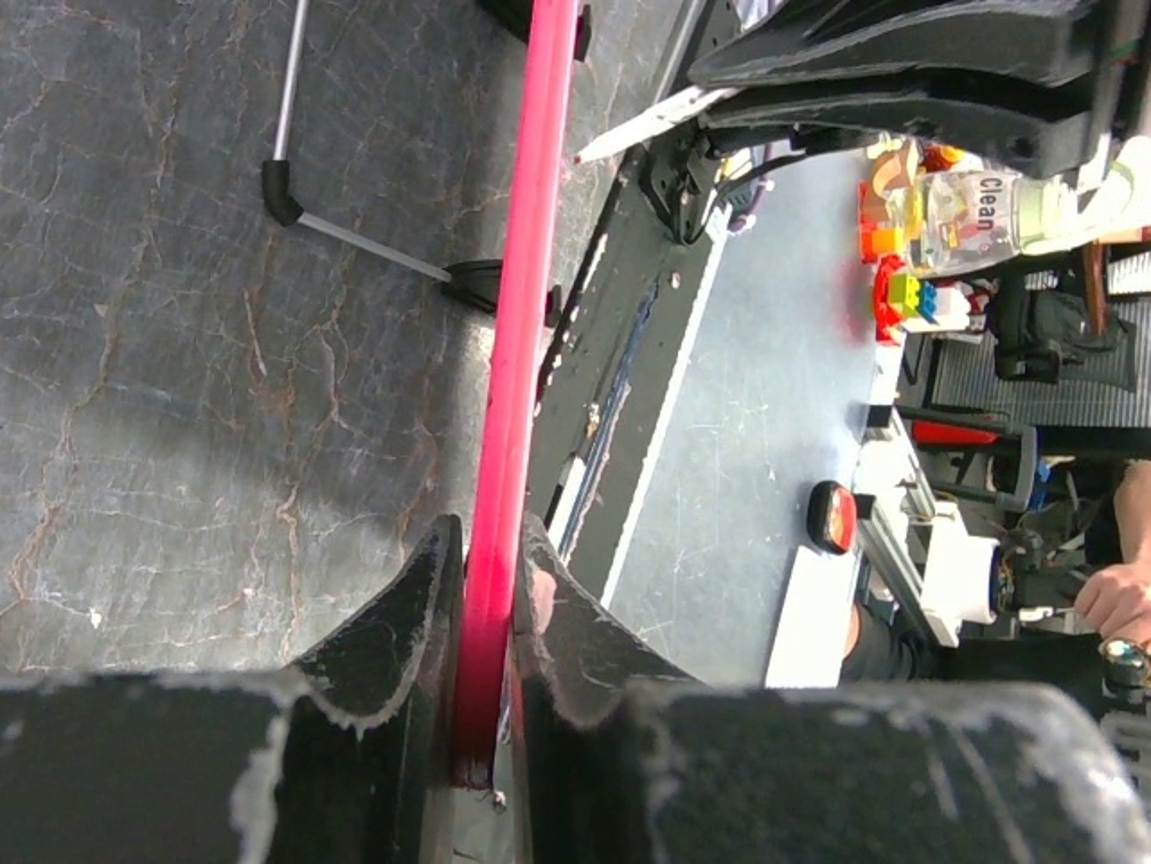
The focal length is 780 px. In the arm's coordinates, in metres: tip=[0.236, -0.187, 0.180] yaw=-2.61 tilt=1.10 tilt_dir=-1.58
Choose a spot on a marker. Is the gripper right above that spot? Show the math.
Marker: pixel (695, 99)
Where the gripper would land: (130, 483)
Offset right in the picture: about 0.155 m
Offset up in the picture: about 0.141 m
Picture right, in the arm's axes = (cos(yaw), sin(yaw)) = (cos(-2.61), sin(-2.61)) = (-0.862, -0.507)
Picture up, in the arm's axes = (-sin(yaw), cos(yaw)) = (0.507, -0.862)
Move = offset right * picture right + offset up * picture up = 0.155 * (-0.862, -0.507) + 0.141 * (0.507, -0.862) = (-0.062, -0.200) m
Goal = tip + move = (0.236, -0.187) + (-0.062, -0.200) = (0.174, -0.387) m
Distance to move = sqrt((-0.062)^2 + (-0.200)^2) = 0.209 m
Lined up (within 0.02 m)? 0.209 >= 0.02, so no
